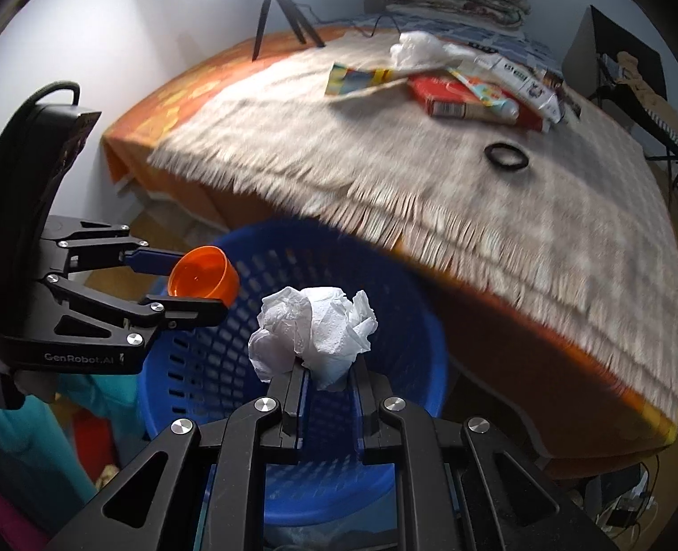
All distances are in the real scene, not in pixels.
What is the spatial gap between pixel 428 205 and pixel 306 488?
9.52 inches

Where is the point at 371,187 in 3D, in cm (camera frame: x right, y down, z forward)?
(2.2, -6.0, 18.1)

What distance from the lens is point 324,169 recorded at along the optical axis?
19.5 cm

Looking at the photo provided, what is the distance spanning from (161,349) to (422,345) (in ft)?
0.750

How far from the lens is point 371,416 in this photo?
72 mm

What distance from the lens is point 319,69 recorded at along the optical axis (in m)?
0.309

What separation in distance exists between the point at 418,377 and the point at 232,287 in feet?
0.481

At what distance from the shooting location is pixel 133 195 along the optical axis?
0.663m

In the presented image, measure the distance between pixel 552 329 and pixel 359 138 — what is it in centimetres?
20.2

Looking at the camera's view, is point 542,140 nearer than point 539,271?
No

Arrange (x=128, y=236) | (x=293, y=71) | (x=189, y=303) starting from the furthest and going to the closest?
(x=293, y=71) > (x=128, y=236) > (x=189, y=303)

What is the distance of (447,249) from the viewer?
0.155 m

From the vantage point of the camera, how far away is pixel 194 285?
0.571ft

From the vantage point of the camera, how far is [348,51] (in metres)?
0.355

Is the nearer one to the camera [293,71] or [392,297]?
[392,297]

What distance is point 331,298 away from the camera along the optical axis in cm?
10.6

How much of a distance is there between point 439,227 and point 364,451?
0.445 ft

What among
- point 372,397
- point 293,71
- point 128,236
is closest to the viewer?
point 372,397

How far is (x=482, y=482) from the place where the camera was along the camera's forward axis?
4.4 cm

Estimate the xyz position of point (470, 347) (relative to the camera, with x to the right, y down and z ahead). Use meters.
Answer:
(0.113, 0.061, 0.212)

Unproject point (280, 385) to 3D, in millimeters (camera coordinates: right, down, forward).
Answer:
(-20, 38, 88)

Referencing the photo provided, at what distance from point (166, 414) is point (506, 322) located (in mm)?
269

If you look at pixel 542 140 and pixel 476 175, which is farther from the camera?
pixel 542 140
